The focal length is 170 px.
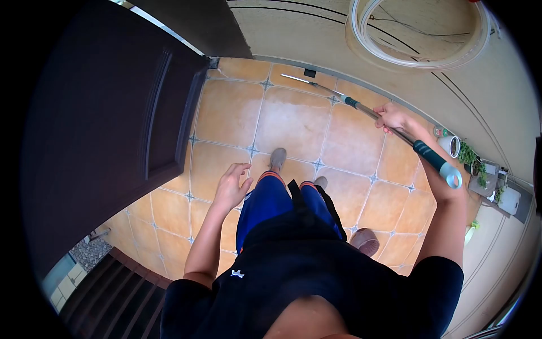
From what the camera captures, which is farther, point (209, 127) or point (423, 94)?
point (209, 127)

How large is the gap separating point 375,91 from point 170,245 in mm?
2431

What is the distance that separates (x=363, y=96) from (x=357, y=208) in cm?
91.6

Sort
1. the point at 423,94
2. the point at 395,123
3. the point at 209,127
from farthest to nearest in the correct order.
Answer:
the point at 209,127, the point at 423,94, the point at 395,123

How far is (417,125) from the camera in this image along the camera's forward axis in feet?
0.934

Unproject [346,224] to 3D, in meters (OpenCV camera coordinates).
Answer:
(0.556, 0.426, 1.408)

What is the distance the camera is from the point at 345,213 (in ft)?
4.449

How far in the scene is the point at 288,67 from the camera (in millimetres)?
1066

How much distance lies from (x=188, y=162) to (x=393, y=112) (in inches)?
55.04

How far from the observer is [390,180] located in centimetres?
128.8

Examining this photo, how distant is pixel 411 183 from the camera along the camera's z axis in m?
1.303

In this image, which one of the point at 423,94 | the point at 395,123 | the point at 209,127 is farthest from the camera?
the point at 209,127

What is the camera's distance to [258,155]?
1263 mm

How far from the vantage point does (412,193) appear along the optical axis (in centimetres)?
131.6

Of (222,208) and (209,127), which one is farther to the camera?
(209,127)

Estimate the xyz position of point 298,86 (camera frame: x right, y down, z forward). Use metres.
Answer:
(0.105, -0.633, 1.103)

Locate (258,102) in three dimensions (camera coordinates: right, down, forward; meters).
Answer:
(-0.177, -0.527, 1.165)

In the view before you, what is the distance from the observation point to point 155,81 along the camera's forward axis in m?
0.598

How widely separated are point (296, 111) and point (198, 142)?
0.788 m

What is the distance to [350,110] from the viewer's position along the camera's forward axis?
1.137 metres

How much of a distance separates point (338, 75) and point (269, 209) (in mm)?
1102

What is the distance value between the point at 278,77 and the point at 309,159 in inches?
25.51

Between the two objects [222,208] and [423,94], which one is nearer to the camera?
[222,208]
